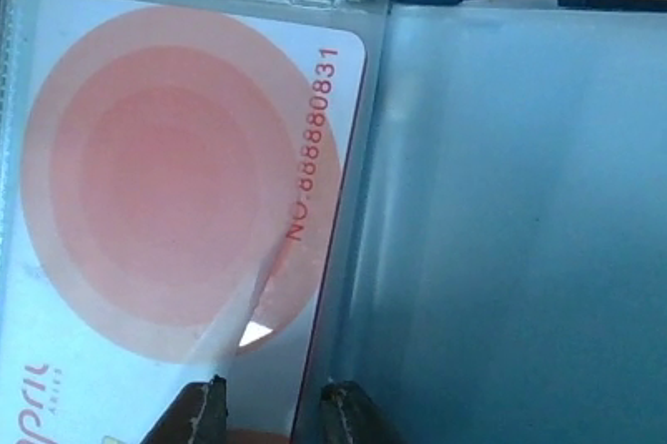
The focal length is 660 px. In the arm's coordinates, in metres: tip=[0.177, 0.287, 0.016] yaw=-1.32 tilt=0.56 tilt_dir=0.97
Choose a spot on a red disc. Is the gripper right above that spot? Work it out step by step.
Red disc: pixel (182, 225)
Spot straight below the gripper: (272, 418)
Error right in the image ≈ -0.012 m
Error up in the image ≈ 0.028 m
Image right, in the arm's axes = (cos(yaw), sin(yaw)) = (cos(-1.32), sin(-1.32)) = (0.248, -0.969)
Image up, in the arm's axes = (-sin(yaw), cos(yaw)) = (0.969, 0.248)
Move = error right · image right + error up · image up = -0.012 · (0.248, -0.969) + 0.028 · (0.969, 0.248) = (0.024, 0.019) m
New position = tip + move = (0.177, 0.287) + (0.024, 0.019) = (0.201, 0.306) m
Distance to move = √(0.024² + 0.019²) = 0.031 m
Lined up (within 0.02 m)? 0.031 ≥ 0.02, so no
